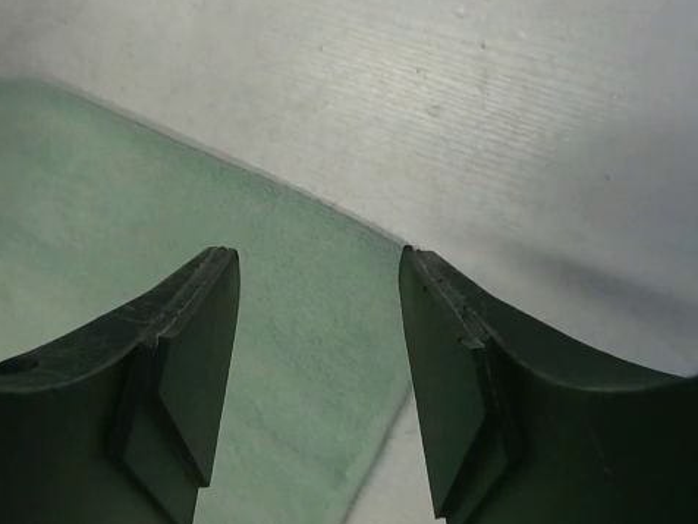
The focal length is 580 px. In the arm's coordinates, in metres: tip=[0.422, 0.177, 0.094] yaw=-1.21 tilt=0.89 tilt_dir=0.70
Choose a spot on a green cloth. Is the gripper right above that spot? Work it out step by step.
Green cloth: at (90, 206)
Where the gripper would land: (398, 215)
Offset right in the picture ≈ -0.166 m
Offset up in the picture ≈ -0.004 m
Picture right, in the arm's axes = (cos(yaw), sin(yaw)) = (cos(-1.21), sin(-1.21)) = (0.353, -0.936)
Picture up, in the arm's axes = (-sin(yaw), cos(yaw)) = (0.936, 0.353)
Move = offset right · picture right + offset up · picture up = -0.166 · (0.353, -0.936) + (-0.004) · (0.936, 0.353) = (-0.062, 0.154) m
Target = tip + move = (0.422, 0.177) + (-0.062, 0.154) = (0.360, 0.331) m
Length of the move = √((-0.062)² + 0.154²) = 0.166 m
Lined up (within 0.02 m)? 0.166 ≥ 0.02, so no
